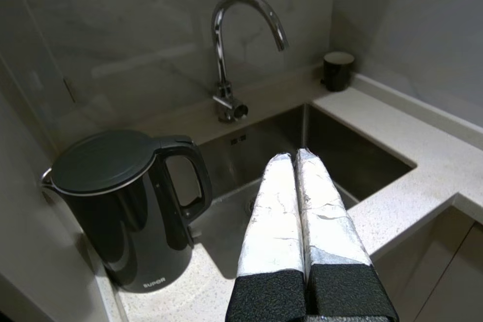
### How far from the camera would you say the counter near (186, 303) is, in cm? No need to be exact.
Maybe 50 centimeters.

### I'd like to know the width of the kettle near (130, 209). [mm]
Approximately 194 millimeters.

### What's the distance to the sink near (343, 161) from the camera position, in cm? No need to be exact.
Roughly 95 centimeters from the viewpoint.

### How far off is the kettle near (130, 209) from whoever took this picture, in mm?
Maybe 408 millimeters.

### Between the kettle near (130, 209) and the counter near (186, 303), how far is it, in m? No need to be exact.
It's about 0.19 meters.

